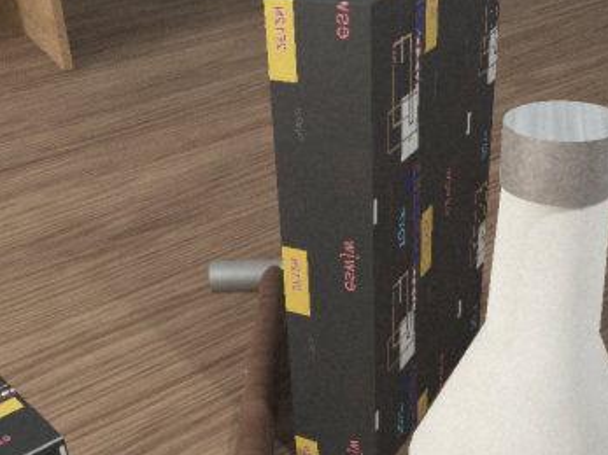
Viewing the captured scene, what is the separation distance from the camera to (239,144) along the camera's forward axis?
41.67 inches

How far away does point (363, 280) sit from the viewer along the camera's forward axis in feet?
1.532

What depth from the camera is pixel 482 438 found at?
25.1cm

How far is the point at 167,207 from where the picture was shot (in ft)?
2.982

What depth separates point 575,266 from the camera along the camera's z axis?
0.754 feet

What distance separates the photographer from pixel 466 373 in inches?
10.22

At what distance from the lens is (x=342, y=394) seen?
0.511 m

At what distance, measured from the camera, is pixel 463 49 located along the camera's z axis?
519mm

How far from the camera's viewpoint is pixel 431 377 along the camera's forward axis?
588 millimetres
